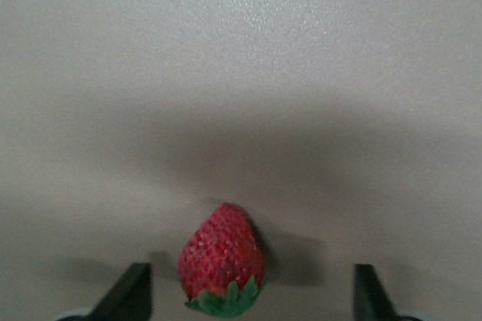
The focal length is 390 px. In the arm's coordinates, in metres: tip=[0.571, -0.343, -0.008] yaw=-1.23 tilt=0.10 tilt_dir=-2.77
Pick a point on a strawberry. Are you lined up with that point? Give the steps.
Strawberry: at (221, 261)
Going straight down, the gripper lands at: (252, 277)
Offset right in the image ≈ -0.009 m
Offset up in the image ≈ 0.021 m
Image right, in the arm's axes = (cos(yaw), sin(yaw)) = (cos(-1.23), sin(-1.23)) = (0.334, -0.942)
Image up, in the arm's axes = (-sin(yaw), cos(yaw)) = (0.942, 0.334)
Move = offset right × image right + offset up × image up = -0.009 × (0.334, -0.942) + 0.021 × (0.942, 0.334) = (0.017, 0.015) m
Target = tip + move = (0.571, -0.343) + (0.017, 0.015) = (0.588, -0.328) m
Length of the move = √(0.017² + 0.015²) = 0.023 m
Lined up (within 0.02 m)? 0.023 ≥ 0.02, so no
